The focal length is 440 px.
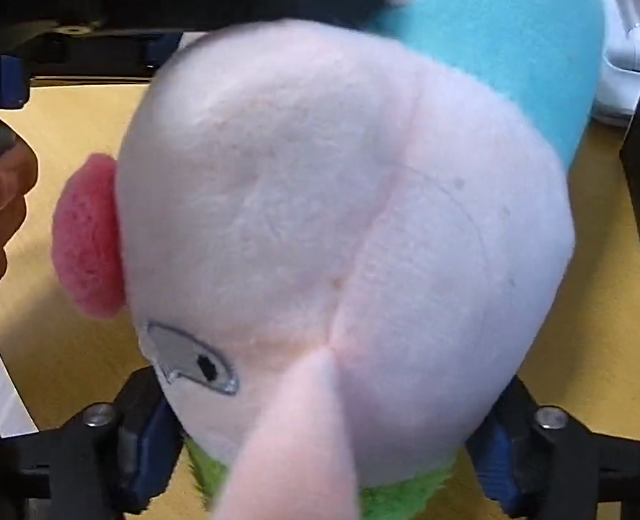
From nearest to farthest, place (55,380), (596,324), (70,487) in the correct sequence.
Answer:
(70,487) → (596,324) → (55,380)

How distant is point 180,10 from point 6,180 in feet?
0.232

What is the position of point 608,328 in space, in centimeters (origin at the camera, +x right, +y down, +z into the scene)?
(9.2, 2.5, 12.0)

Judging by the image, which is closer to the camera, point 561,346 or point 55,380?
point 561,346

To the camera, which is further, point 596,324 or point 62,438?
point 596,324

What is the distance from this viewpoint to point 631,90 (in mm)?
127

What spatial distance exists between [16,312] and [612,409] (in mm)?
259

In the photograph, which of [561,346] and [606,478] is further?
[561,346]

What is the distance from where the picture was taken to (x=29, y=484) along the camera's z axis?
6.7 cm

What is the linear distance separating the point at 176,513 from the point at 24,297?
0.448 ft

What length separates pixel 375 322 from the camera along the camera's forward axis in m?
0.067

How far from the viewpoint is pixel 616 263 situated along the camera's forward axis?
0.126 metres

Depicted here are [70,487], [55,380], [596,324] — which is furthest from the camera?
[55,380]

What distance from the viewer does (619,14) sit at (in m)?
0.136

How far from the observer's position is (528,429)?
0.079 m

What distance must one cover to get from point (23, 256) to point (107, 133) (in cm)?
8.4

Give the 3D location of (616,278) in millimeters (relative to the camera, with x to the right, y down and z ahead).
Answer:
(99, 9, 124)

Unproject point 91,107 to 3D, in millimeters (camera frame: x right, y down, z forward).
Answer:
(-142, -91, 237)

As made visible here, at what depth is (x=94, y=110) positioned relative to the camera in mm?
234

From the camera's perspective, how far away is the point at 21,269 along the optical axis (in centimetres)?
20.2

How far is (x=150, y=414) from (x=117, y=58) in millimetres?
101

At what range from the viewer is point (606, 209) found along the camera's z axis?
133mm

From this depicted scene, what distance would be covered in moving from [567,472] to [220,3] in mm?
102
